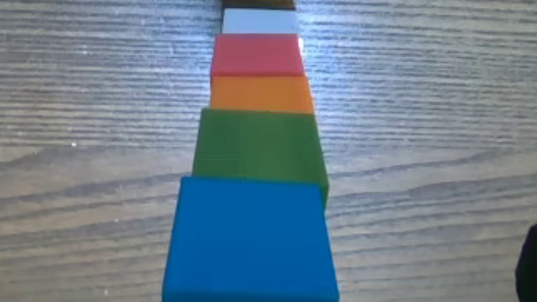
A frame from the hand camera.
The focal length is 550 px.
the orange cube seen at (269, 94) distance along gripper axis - 0.049 m.
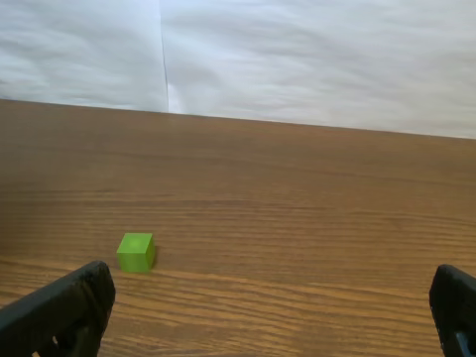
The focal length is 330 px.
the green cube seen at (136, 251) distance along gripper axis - 0.158 m.
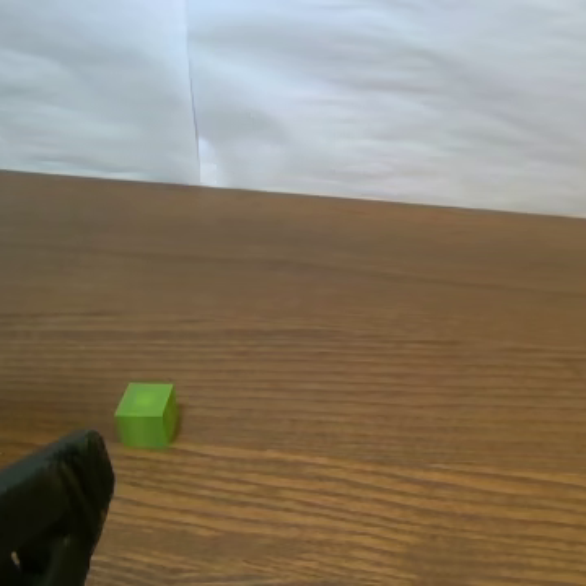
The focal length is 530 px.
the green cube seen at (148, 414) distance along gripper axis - 0.157 m.
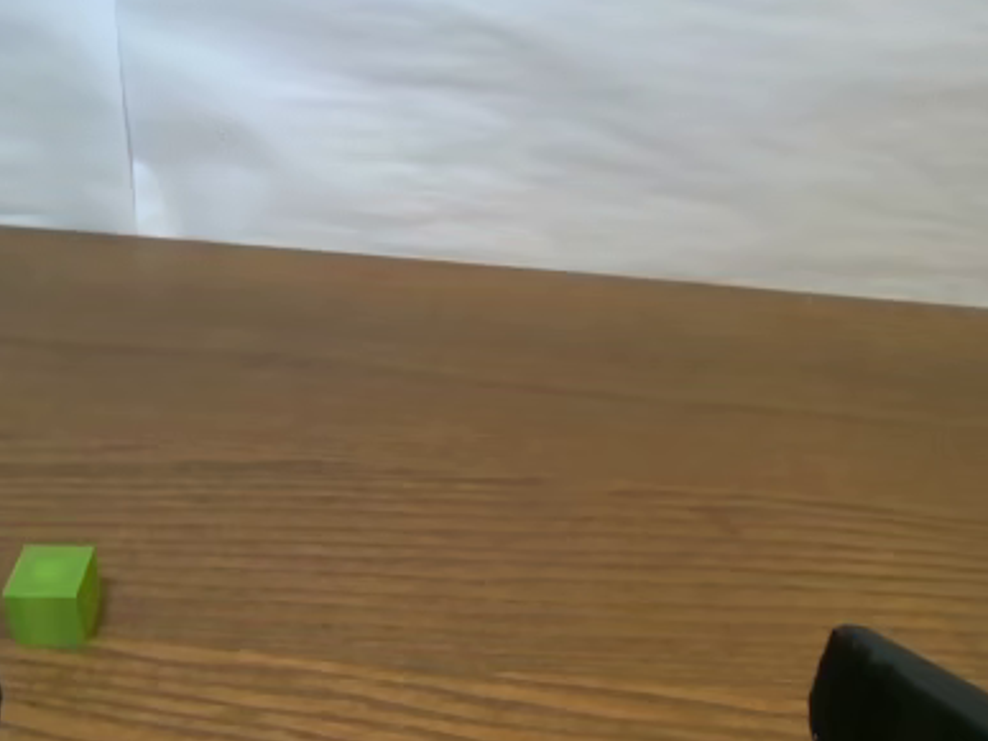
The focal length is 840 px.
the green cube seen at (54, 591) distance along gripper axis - 0.158 m.
